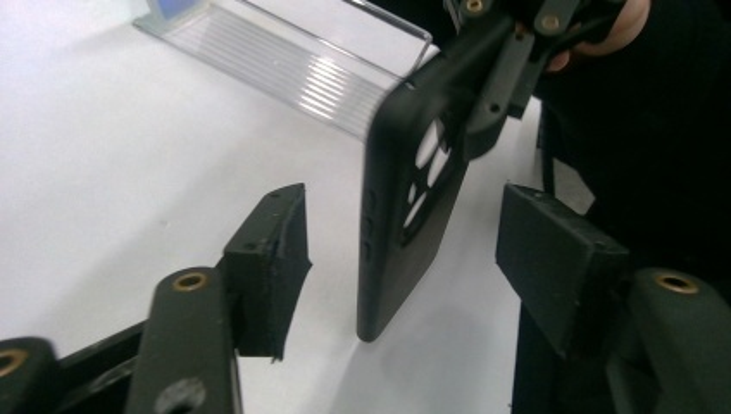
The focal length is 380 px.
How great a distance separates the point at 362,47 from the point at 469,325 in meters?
0.330

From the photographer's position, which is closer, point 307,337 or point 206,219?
point 307,337

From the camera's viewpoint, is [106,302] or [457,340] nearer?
[106,302]

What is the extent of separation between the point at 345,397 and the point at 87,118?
0.849 feet

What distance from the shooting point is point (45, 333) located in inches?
7.20

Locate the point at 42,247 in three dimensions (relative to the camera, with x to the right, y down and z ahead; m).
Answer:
(-0.179, 0.022, 0.206)

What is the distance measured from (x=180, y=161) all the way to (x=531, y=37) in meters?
0.237

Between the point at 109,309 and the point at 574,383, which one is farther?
the point at 574,383

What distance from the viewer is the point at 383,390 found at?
217 millimetres

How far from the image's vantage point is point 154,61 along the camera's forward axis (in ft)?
1.044

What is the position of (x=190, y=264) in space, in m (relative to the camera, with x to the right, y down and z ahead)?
(-0.106, 0.035, 0.225)

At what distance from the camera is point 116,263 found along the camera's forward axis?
21.3 centimetres

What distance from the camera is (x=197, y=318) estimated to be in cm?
6.3

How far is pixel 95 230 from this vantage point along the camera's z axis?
0.722ft

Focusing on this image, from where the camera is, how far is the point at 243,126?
306 mm

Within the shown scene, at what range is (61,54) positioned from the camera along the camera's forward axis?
0.291m

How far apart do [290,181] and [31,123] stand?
174mm
